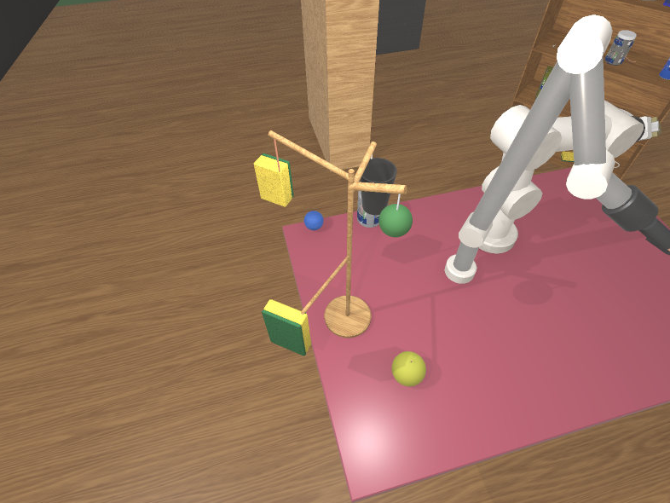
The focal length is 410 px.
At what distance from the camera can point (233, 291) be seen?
1.920 meters

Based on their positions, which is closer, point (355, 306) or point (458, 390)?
point (458, 390)

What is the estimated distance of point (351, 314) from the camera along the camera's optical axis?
3.315 ft

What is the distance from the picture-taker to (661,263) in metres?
1.111

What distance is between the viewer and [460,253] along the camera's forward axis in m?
1.019

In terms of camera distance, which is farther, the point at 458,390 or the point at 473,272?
the point at 473,272

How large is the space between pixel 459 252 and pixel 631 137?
1.560 ft

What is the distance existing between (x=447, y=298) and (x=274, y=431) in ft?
2.936

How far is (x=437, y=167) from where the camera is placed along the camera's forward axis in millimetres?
2451

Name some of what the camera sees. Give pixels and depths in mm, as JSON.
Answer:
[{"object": "sponge", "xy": [274, 179], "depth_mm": 751}, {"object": "ball", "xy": [314, 220], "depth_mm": 1158}, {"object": "cup", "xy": [377, 174], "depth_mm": 759}]

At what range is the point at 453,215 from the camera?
1.232 meters

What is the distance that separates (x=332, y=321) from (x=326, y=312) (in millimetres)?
29

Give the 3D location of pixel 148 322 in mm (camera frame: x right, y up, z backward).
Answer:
(-826, -316, -1825)

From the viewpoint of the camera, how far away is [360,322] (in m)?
0.995

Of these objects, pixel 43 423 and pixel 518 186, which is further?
pixel 43 423

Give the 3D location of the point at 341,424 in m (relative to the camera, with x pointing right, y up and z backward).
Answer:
(0.013, -0.363, -0.863)

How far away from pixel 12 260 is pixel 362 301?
1965 mm

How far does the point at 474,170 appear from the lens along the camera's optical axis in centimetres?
242.8
